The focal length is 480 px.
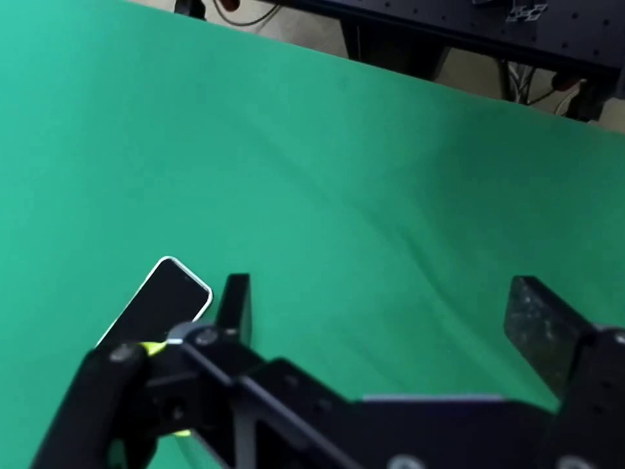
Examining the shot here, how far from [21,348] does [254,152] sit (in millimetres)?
355

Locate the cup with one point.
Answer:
[154,348]

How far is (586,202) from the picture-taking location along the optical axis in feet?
1.578

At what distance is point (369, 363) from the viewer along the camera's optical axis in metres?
0.498

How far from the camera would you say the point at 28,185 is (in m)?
0.552

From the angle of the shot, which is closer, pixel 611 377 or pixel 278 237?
pixel 611 377

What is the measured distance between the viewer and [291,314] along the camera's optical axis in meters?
0.509

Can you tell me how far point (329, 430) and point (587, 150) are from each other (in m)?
0.498

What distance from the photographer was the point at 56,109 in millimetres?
551

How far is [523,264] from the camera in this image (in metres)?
0.485

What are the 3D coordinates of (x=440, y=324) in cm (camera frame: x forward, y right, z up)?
(49.2, 13.0, -9.2)

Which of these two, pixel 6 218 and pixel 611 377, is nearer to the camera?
pixel 611 377

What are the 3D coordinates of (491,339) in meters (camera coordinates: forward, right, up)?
(0.486, 0.178, -0.105)

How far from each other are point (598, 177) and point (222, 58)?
408mm

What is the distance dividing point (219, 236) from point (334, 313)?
15.1cm

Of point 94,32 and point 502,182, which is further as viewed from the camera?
point 94,32

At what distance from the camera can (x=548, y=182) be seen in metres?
0.486

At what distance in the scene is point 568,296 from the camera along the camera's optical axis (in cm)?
47.9
